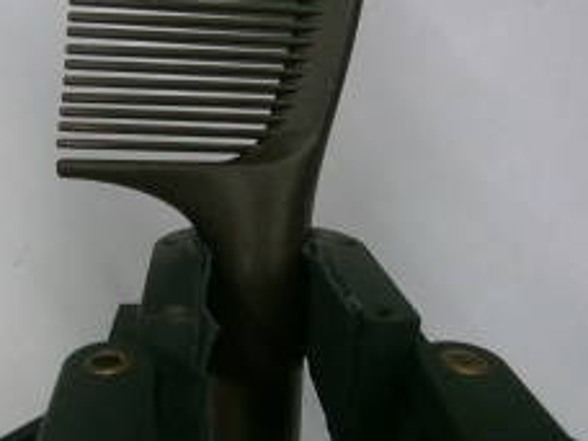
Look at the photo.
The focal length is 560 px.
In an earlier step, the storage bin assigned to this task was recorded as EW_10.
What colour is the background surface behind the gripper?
The background surface is light grey.
Work out which of the point at <45, 235> and the dark comb at <241, 99> is closer to the camera. Use a full sentence.
Looking at the point at <45, 235> and the dark comb at <241, 99>, what sits nearer the lens is the dark comb at <241, 99>.
From this vantage point, how far off is the point at <50, 78>? Use a full sentence.
Looking through the camera, the point at <50, 78> is about 6.7 inches away.
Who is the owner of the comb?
The owner of the comb cannot be determined from the photo.
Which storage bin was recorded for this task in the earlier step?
The storage bin recorded in the earlier step was EW_10.
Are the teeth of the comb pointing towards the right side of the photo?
No, they point left.
